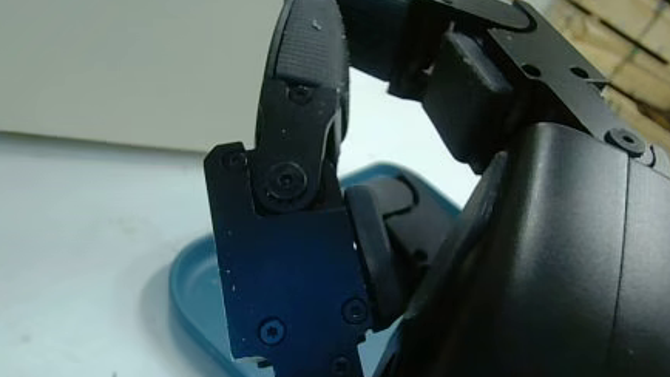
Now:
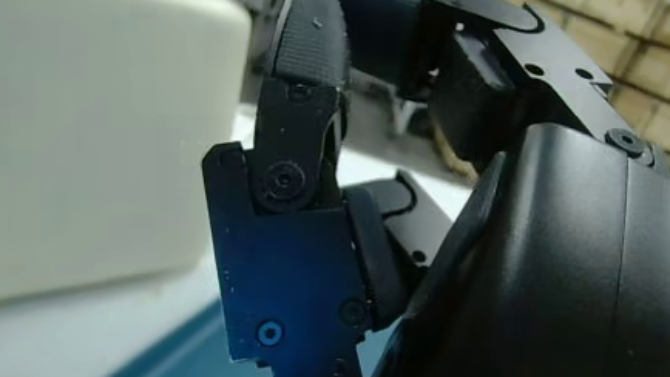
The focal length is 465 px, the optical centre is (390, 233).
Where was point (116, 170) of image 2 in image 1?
[248, 44]
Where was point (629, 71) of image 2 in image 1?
out of view
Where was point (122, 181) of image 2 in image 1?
[250, 57]
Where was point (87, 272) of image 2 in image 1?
[198, 139]
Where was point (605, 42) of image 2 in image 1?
out of view
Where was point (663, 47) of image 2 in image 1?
out of view
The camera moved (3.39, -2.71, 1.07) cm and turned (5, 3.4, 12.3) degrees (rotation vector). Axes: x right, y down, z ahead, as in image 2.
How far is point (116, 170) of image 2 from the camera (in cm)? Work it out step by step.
In image 1: (248, 44)
Lens distortion: small
Without the rotation = (248, 44) rotated by (-5, -3.4, -12.3) degrees = (189, 123)
Shift in x = 189 - 116 = 73 px
Pixels from centre = 189 - 390 = -201 px
Depth = (focal length * move right - pixels from centre * move ahead) / shift = (465 * 3.39 - (-201) * 1.07) / 73 = (1576.35 - (-215.07)) / 73 = 1791.42 / 73 = 24.5 cm
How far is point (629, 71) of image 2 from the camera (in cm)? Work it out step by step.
In image 1: out of view, so can't triangulate
Depth by eye ≈ 331.7 cm
